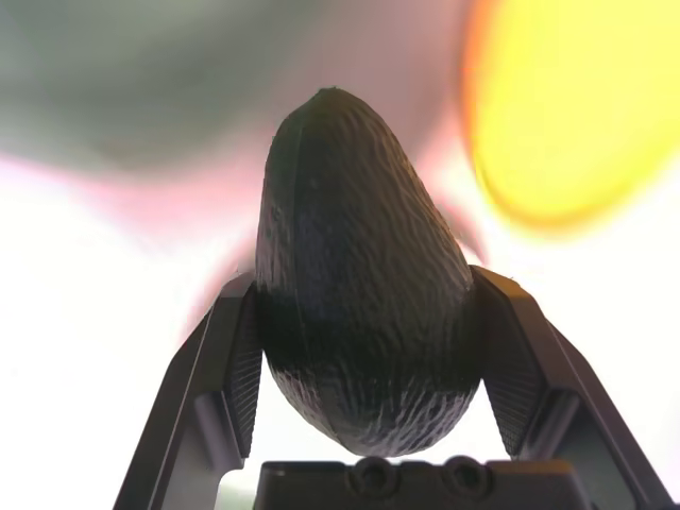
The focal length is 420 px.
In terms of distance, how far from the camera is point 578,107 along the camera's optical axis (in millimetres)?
206

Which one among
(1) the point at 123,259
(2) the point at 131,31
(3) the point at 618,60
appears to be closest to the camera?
(2) the point at 131,31

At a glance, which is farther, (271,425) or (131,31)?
(271,425)

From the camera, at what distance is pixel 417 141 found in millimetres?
183

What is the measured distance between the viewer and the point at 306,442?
0.235m

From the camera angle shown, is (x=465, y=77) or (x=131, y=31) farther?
(x=465, y=77)

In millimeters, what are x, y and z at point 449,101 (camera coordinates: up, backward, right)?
(66, -180, 50)

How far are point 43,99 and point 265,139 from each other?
70mm

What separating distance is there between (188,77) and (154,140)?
2.4 centimetres

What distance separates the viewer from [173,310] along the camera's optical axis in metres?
0.175

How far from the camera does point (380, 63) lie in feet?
0.528

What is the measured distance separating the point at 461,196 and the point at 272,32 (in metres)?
0.115

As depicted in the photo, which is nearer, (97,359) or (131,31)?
(131,31)

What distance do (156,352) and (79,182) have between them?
7.9cm

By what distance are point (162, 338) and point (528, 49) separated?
202 mm

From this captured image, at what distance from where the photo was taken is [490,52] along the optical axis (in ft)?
0.573

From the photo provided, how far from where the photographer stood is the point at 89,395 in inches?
7.01

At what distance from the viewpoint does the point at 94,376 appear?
0.175 m

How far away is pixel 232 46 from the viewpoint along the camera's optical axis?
13.8 centimetres

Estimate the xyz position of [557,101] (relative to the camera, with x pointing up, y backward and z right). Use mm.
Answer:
(74, -199, 107)

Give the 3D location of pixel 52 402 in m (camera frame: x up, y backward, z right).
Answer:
(-0.061, -0.172, -0.117)

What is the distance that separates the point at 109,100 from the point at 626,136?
0.250 metres

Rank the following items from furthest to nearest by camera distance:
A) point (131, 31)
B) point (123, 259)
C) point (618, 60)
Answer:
point (618, 60) > point (123, 259) > point (131, 31)
